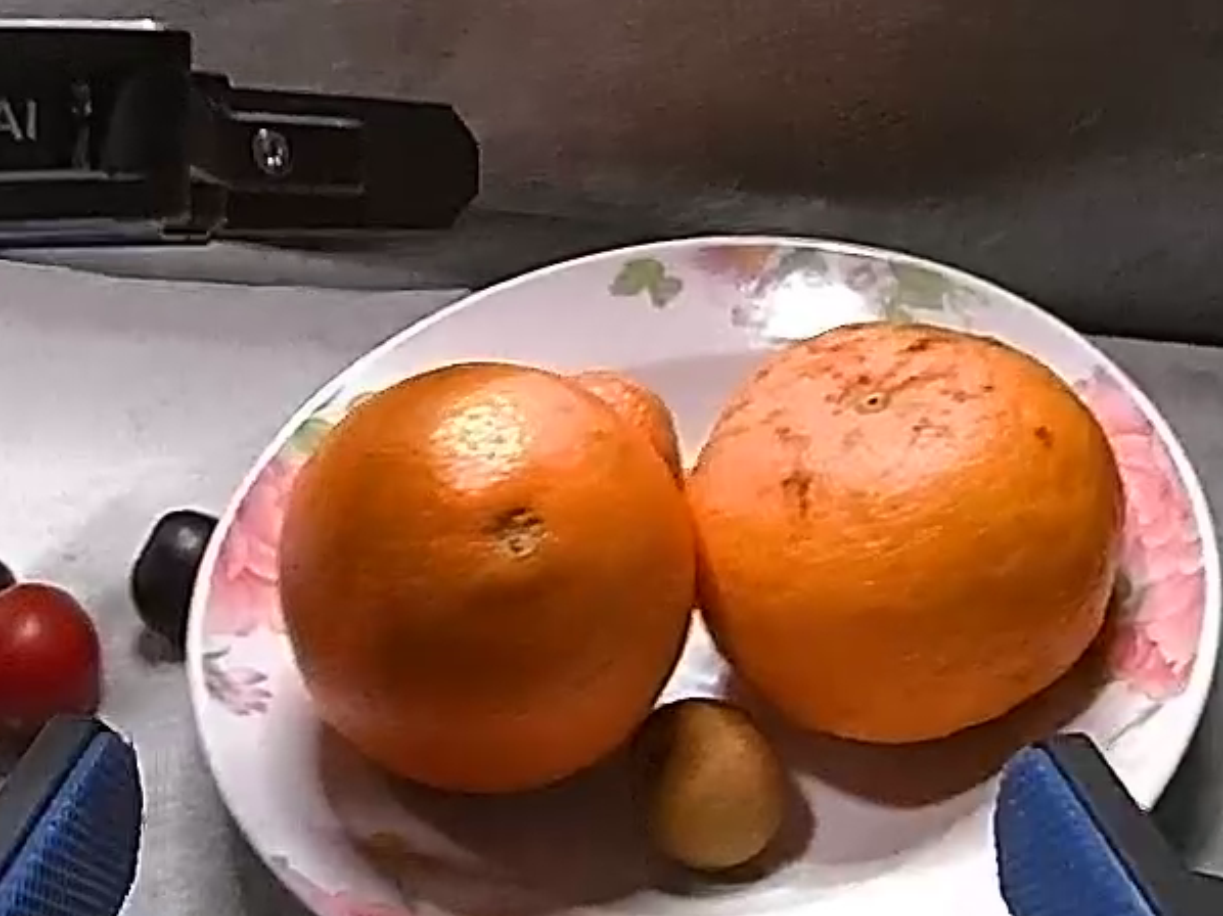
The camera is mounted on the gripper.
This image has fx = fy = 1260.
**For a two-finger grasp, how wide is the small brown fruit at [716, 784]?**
2.3 centimeters

